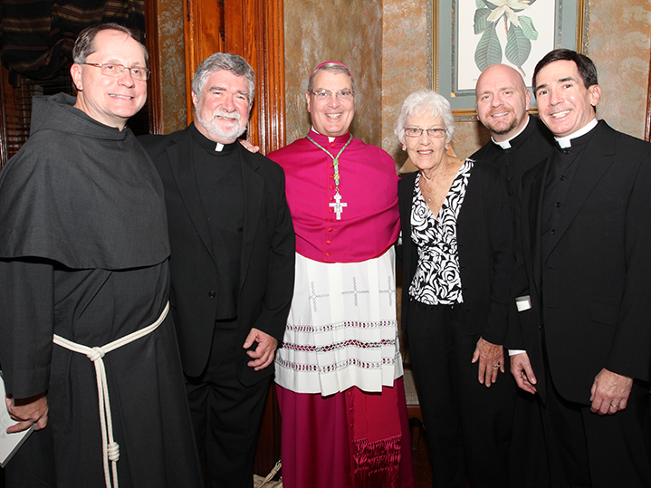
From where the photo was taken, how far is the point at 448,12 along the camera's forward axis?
390 centimetres

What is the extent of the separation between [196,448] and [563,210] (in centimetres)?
168

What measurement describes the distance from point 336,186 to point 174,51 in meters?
2.99

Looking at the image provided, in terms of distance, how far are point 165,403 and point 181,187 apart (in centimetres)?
82

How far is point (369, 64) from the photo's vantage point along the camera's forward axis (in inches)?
152

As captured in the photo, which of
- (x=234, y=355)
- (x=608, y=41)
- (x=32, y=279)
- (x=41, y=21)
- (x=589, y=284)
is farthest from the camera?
(x=41, y=21)

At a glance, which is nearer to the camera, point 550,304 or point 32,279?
point 32,279

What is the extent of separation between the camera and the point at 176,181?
73.9 inches

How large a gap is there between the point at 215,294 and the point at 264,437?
121cm

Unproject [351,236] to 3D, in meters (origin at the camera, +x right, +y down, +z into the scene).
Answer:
(0.13, -0.04, 2.25)

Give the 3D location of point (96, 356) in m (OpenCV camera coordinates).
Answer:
(-0.73, 0.36, 1.50)

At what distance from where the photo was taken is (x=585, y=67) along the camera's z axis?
1753mm

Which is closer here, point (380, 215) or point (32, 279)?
point (32, 279)

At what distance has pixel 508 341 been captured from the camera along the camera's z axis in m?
1.99

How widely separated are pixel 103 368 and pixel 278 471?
1.59m

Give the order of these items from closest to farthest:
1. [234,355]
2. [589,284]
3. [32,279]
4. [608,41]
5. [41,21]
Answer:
[32,279]
[589,284]
[234,355]
[608,41]
[41,21]

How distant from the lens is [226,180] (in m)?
1.99

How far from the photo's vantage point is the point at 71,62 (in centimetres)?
457

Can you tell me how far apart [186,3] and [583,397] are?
8.29ft

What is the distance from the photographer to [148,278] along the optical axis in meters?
1.62

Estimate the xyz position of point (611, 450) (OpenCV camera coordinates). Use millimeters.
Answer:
(1057, 762, 1698)

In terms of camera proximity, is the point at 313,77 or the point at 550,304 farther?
the point at 313,77

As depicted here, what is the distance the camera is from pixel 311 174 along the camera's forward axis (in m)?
2.30
